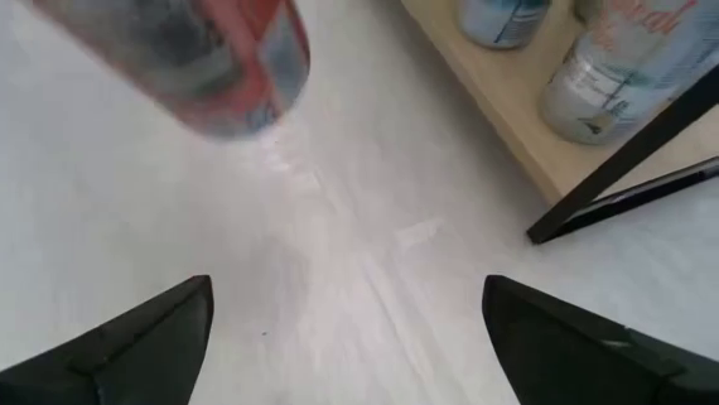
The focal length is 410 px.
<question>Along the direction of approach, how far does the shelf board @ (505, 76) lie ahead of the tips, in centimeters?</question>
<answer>19.7cm</answer>
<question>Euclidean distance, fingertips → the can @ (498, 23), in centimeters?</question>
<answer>24.6cm</answer>
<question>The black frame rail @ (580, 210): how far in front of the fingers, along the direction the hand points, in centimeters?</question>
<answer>12.3cm</answer>
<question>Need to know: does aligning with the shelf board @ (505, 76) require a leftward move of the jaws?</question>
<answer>No</answer>
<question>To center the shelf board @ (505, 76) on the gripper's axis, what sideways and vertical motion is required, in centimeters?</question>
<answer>11.9cm to the right, 5.3cm up</answer>
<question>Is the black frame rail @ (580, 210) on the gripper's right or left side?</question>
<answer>Right</answer>
